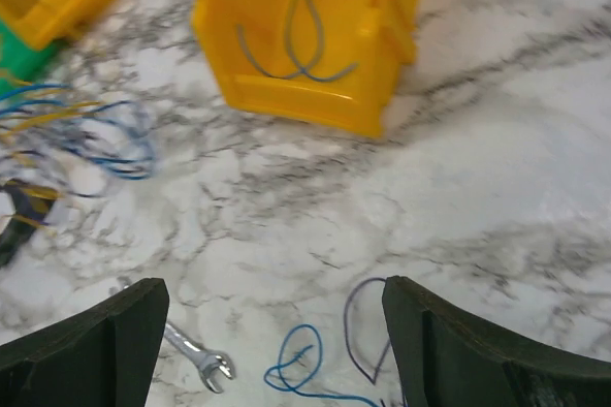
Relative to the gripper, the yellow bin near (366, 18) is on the right.
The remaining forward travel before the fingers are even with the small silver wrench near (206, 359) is 4.7 centimeters.
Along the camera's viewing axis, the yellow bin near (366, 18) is 19.2 centimeters out.
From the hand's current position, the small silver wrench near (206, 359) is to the left.
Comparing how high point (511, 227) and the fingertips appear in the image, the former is higher.
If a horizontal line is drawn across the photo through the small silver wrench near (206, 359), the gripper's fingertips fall above it.
